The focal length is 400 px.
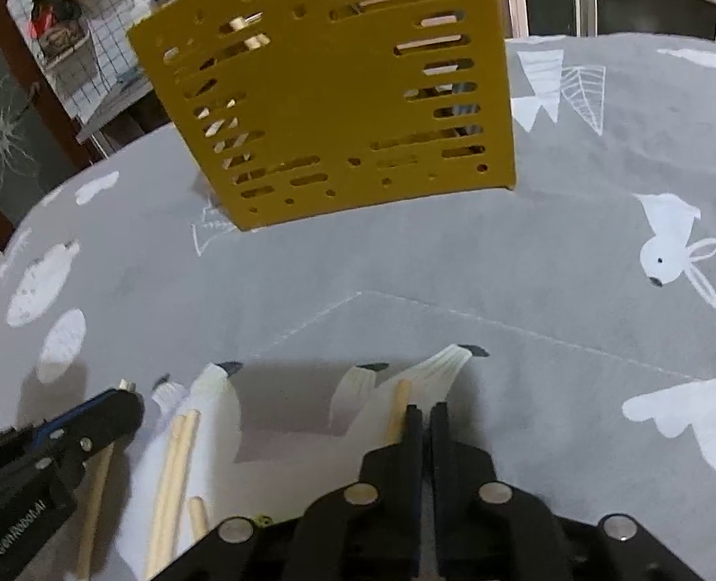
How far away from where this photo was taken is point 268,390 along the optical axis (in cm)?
15.3

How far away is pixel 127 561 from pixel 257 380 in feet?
0.342

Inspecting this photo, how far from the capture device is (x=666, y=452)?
89mm

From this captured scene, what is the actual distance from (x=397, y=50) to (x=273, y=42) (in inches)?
1.95

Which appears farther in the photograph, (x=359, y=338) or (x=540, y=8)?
(x=540, y=8)

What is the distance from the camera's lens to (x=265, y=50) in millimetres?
140

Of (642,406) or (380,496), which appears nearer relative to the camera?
(380,496)

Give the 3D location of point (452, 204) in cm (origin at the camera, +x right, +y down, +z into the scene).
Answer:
(4.3, -4.0, 18.2)

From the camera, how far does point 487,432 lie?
11.5cm

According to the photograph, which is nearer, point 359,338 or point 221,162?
point 359,338

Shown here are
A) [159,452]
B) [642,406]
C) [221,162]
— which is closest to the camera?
[642,406]

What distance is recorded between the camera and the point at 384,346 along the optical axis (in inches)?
5.78

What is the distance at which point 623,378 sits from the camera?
0.109 m

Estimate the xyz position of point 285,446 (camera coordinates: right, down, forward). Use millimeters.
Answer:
(-27, 55, 135)

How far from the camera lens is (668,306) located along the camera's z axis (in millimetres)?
116

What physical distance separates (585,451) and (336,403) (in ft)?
0.280

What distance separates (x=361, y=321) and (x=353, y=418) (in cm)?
4.0

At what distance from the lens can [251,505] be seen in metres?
0.125

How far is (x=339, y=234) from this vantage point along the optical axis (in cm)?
19.2

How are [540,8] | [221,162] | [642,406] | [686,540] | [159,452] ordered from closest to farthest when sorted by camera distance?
1. [686,540]
2. [642,406]
3. [159,452]
4. [221,162]
5. [540,8]

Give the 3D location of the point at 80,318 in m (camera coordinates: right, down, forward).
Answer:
(-0.194, 0.016, 0.232)

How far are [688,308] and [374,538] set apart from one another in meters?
0.133

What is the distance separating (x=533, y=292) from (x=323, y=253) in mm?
96
